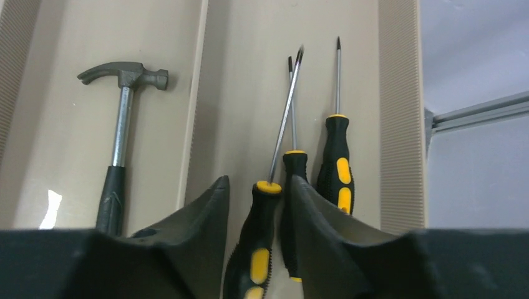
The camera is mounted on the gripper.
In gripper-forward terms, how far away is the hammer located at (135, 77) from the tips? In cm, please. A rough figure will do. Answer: Approximately 10 cm.
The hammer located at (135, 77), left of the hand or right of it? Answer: Left.
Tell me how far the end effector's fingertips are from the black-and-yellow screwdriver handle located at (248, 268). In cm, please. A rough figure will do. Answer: Approximately 5 cm.
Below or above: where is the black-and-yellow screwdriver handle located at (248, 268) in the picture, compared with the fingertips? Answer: Below.
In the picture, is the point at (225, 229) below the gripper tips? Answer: Yes.
